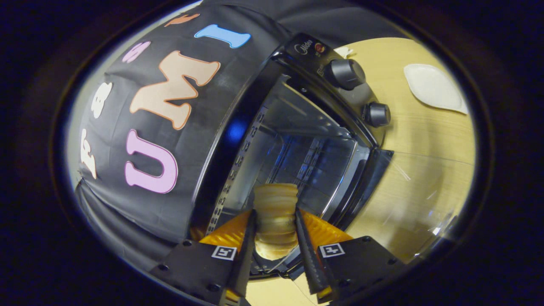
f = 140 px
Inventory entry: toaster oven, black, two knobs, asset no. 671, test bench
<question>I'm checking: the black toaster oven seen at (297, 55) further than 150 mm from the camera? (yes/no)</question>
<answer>no</answer>
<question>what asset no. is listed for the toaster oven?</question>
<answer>The toaster oven is listed as asset no. 671.</answer>
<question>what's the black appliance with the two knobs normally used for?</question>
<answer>toasting, baking or heating food</answer>
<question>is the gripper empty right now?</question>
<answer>No, it's holding a tan, rounded object between its fingers.</answer>
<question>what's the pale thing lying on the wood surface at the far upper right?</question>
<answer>a white dish</answer>
